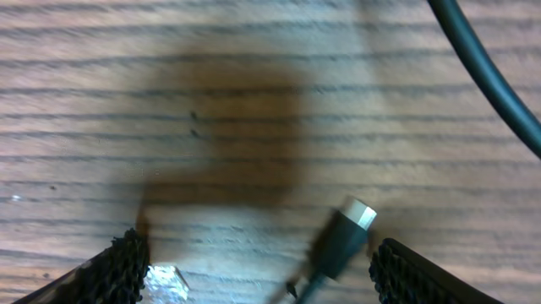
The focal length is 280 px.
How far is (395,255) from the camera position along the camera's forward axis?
89mm

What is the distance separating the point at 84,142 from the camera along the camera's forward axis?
9.1 centimetres

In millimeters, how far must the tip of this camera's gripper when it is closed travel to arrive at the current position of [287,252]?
11

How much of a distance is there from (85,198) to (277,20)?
89mm

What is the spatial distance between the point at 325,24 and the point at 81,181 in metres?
0.097

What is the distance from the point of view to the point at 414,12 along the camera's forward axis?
8.7cm

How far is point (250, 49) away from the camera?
0.087 metres

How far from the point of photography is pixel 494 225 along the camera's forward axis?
0.104 meters

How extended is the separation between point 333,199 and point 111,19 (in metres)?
0.094

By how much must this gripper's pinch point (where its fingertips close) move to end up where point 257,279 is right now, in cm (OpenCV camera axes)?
(-0.4, 1.5, 1.0)

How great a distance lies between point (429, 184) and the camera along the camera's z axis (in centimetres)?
10.0

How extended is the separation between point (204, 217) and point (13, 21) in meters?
0.085

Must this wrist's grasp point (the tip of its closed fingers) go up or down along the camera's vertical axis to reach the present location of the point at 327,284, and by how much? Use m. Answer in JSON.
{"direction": "down", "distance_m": 0.017}

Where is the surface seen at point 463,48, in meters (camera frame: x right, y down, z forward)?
(0.063, -0.033, 0.088)

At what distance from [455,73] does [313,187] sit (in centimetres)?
6.2

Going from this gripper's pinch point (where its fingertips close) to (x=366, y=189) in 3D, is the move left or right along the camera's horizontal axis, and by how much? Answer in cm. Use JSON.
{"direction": "right", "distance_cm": 3.6}

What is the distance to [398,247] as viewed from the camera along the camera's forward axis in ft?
0.295

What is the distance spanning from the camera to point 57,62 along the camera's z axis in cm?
8.6

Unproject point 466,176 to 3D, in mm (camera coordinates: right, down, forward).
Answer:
(73, 9, 100)

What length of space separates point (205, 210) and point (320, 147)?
0.152 feet

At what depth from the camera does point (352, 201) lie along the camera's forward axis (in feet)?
0.327

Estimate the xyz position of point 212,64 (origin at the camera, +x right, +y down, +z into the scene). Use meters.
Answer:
(-0.018, -0.028, 0.088)
